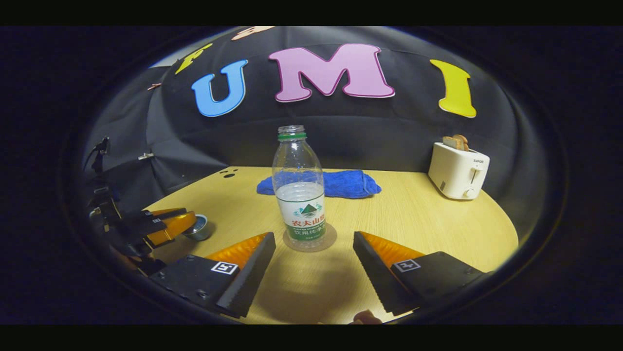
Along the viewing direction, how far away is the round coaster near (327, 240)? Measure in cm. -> 28.4 centimetres.
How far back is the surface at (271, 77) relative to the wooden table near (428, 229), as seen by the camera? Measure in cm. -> 15.5 centimetres.
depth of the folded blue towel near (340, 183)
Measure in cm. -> 48.5 centimetres.
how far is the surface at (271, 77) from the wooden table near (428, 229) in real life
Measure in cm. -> 69.3 centimetres.
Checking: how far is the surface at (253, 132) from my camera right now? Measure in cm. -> 59.0 centimetres.
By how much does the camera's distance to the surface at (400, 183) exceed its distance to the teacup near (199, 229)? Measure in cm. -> 19.9 centimetres.
